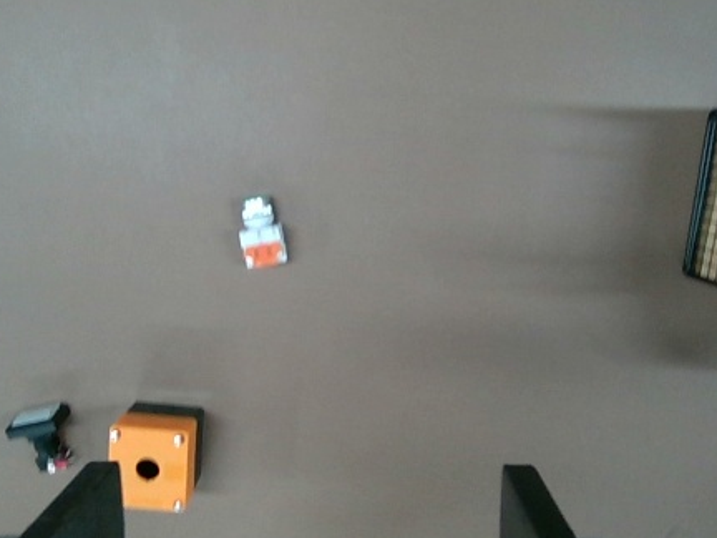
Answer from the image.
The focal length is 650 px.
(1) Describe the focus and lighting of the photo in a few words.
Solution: Slightly blurry, with soft, dim lighting.
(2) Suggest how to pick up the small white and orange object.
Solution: Grip it gently by its sides.
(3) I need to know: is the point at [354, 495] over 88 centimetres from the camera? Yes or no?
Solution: no
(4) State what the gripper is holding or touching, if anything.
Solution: The gripper does not appear to be holding anything.
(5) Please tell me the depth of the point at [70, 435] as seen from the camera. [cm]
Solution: 64
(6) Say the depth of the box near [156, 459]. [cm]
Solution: 58
